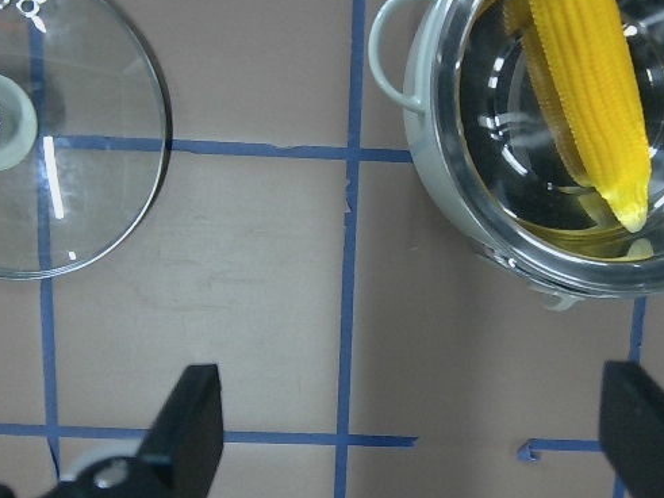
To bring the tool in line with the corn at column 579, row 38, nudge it right.
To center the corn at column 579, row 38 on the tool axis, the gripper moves 113mm to the right and 103mm up.
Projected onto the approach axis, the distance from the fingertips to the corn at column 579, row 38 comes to 253mm.
